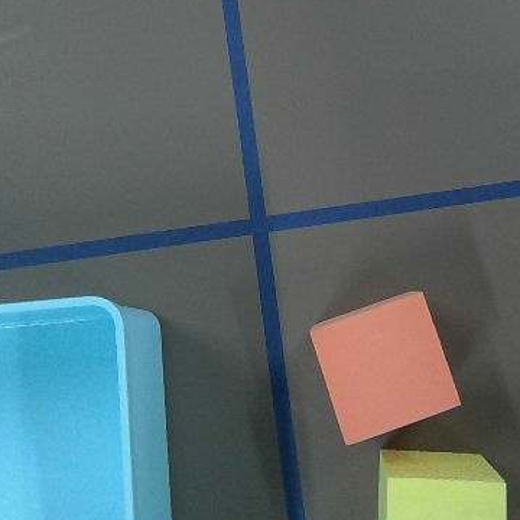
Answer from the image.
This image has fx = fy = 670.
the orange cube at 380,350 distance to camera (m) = 0.348
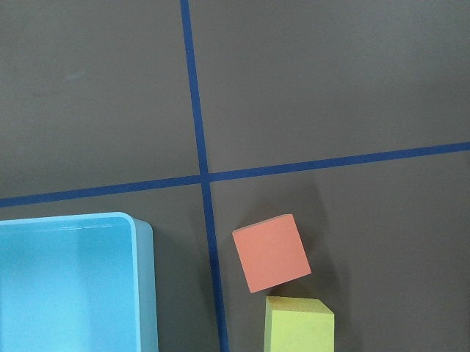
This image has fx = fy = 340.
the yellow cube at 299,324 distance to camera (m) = 0.327
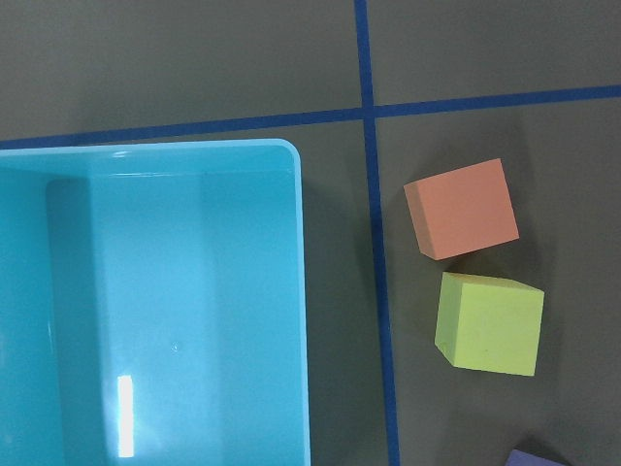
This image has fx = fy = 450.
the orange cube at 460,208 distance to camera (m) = 0.332
